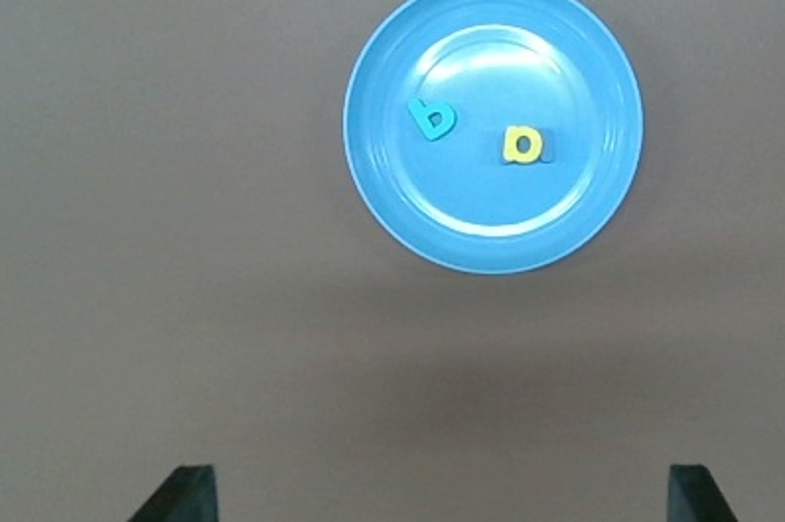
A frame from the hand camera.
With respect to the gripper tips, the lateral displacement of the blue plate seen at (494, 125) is 0.4 inches to the right.
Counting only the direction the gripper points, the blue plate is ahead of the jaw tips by 14.5 inches.
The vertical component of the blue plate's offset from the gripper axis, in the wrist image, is 3.1 inches up.
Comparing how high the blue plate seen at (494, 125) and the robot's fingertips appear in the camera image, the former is higher.
